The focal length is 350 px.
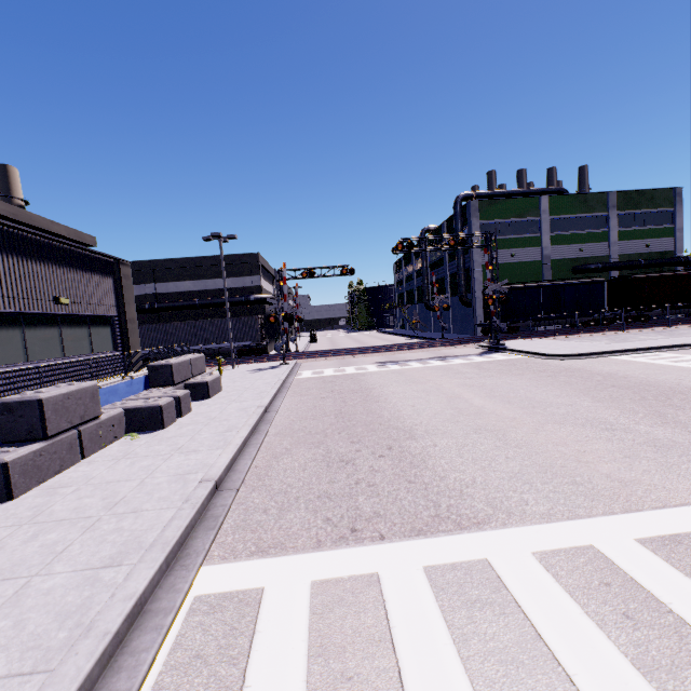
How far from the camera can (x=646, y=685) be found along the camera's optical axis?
2.81 m

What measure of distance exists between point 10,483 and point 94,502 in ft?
6.24

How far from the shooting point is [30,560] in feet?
15.4

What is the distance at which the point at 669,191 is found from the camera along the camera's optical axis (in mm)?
39531

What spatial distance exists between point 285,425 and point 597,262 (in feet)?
137

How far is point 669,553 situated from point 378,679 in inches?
153

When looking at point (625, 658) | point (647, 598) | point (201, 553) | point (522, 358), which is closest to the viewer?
point (625, 658)

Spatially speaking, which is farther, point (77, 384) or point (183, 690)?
point (77, 384)

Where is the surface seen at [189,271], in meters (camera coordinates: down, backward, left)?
(-7.83, -36.59, 16.52)

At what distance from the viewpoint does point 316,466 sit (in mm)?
7633

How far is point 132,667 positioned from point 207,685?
783mm

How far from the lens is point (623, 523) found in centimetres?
486

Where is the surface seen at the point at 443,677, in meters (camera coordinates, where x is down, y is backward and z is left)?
(2.88, -3.00, -0.85)

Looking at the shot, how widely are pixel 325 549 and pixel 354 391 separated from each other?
35.0 feet

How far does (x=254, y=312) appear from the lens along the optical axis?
37.3 metres

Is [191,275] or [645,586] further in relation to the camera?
[191,275]

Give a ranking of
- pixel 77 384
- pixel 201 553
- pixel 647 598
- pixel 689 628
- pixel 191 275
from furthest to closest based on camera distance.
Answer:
pixel 191 275 → pixel 77 384 → pixel 201 553 → pixel 647 598 → pixel 689 628

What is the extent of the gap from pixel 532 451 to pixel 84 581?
7961 millimetres

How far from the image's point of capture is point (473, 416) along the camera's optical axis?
34.0 ft

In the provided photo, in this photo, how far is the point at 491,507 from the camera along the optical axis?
5.50m

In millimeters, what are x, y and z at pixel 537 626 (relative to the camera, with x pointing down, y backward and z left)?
(2770, -3402, -1887)

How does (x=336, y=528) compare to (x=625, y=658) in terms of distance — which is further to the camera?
(x=336, y=528)

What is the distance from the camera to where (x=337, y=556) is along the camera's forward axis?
183 inches
